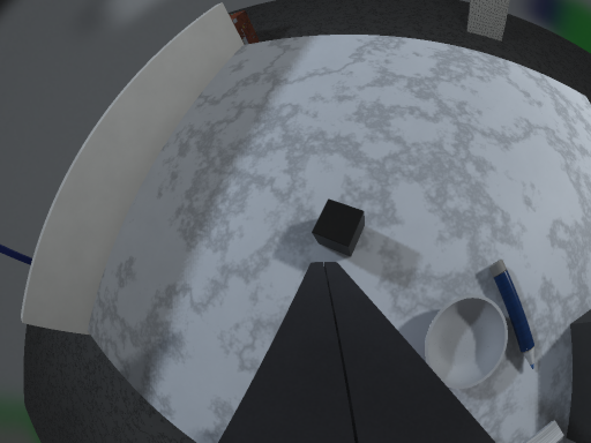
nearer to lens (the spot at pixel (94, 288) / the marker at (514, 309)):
the marker at (514, 309)
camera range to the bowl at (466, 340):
160 millimeters
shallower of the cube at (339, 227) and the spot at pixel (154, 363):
the cube at (339, 227)
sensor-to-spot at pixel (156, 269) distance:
289 millimeters
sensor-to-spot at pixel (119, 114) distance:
297 millimeters
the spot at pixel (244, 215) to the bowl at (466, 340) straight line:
273 millimeters
